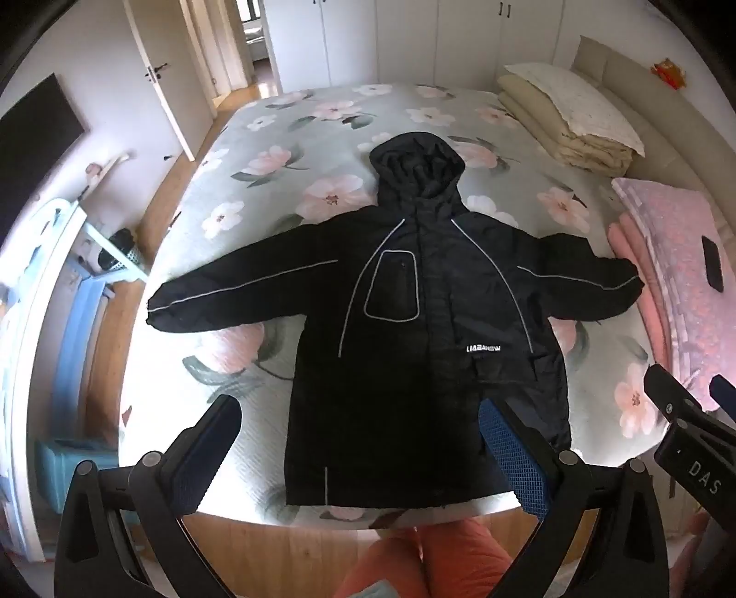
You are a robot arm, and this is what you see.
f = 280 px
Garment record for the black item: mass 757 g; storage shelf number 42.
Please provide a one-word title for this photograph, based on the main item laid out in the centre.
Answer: Jacket
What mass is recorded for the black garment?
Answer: 757 g
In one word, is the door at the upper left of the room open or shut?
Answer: Open
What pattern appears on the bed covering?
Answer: The bed covering has a pattern of large pink and white flowers with dark leaves.
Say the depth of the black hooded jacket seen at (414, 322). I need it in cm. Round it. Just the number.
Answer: 54
